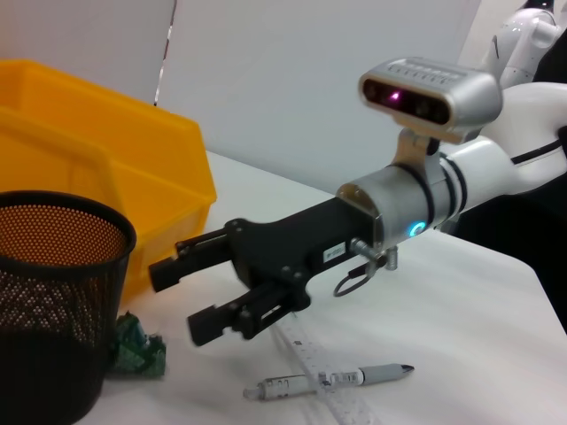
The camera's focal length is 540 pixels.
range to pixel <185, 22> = 76.2 centimetres.
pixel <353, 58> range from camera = 74.0 centimetres.
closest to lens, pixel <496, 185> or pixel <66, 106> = Pixel <496, 185>.
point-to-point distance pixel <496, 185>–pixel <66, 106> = 36.8 centimetres.
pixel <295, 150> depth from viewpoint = 79.8 centimetres.
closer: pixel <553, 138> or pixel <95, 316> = Pixel <95, 316>.
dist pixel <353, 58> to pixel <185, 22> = 24.0 centimetres.
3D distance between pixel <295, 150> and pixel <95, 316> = 56.0 centimetres.
